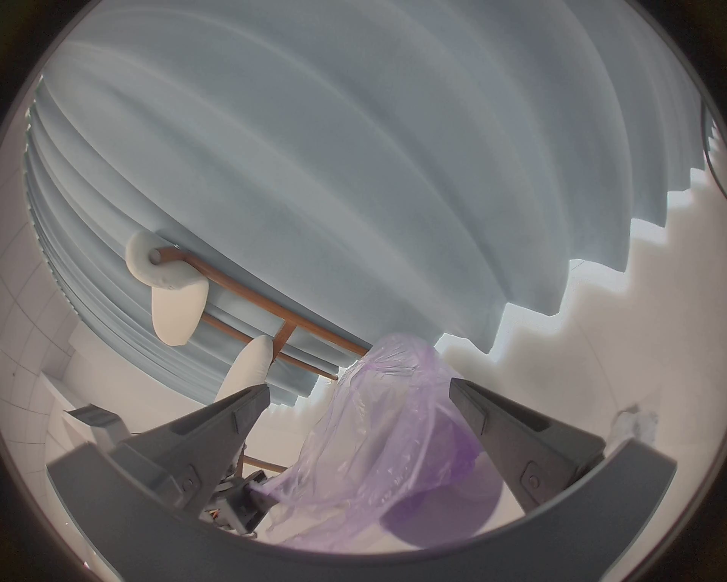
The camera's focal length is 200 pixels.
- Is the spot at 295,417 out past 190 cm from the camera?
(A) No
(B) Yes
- A
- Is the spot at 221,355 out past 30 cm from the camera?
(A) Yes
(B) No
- A
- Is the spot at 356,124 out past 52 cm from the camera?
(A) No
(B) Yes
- A
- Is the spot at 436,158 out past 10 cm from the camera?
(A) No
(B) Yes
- B
